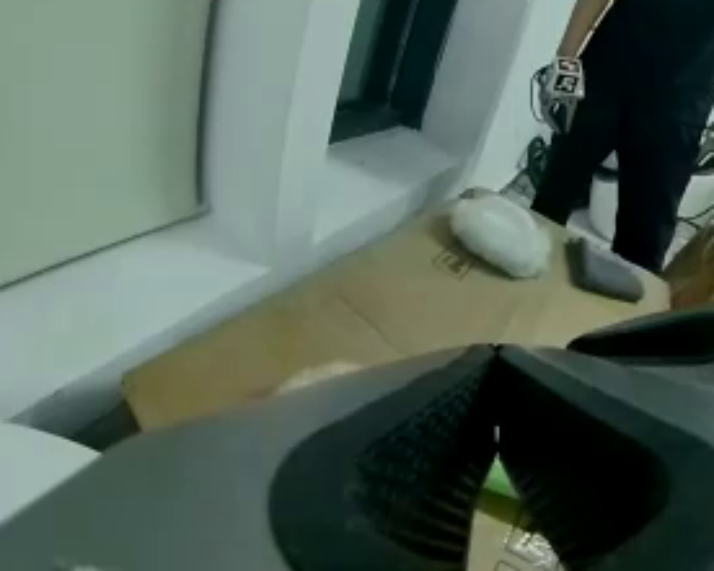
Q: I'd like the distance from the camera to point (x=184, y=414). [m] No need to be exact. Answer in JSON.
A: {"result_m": 0.38}
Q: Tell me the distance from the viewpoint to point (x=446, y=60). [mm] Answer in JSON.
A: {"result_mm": 1117}
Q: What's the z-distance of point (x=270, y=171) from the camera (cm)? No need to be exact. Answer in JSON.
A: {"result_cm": 59}
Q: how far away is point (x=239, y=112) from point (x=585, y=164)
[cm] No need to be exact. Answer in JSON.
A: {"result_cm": 83}
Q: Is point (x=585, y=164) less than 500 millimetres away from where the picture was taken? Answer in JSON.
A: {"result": false}
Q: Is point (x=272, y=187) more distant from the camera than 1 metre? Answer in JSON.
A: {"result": false}
